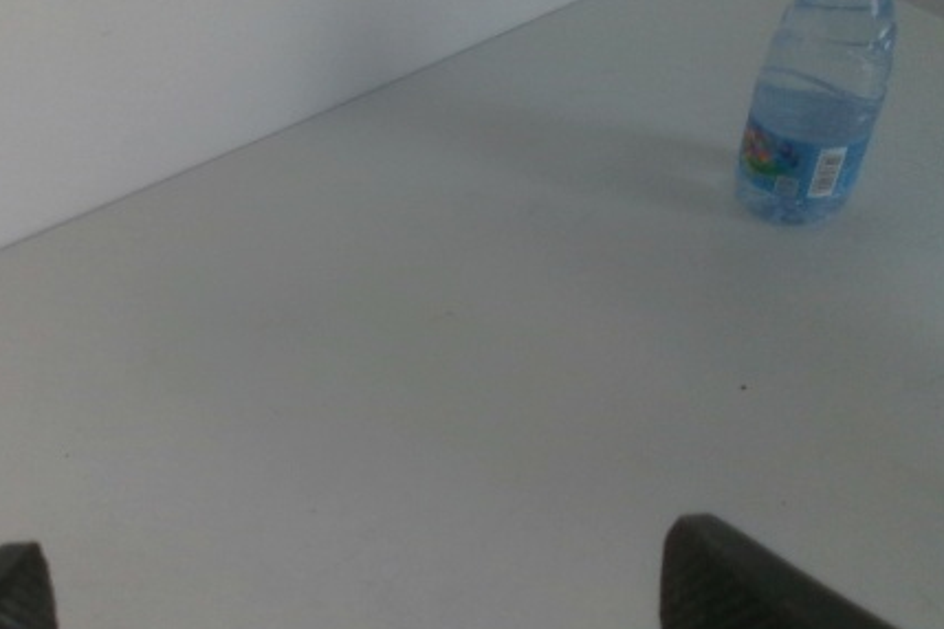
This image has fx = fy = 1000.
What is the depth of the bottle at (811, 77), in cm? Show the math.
Actual span ≈ 6.2 cm
Edge pixels: (765, 62), (884, 102)
Span in pixels = √((884 - 765)² + (102 - 62)²) = 126 px
Distance = focal length × actual span / span in pixels = 1000 × 6.2 / 126 = 49.2 cm
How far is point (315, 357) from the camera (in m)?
0.542
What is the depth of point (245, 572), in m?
0.453
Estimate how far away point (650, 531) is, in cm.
44.8
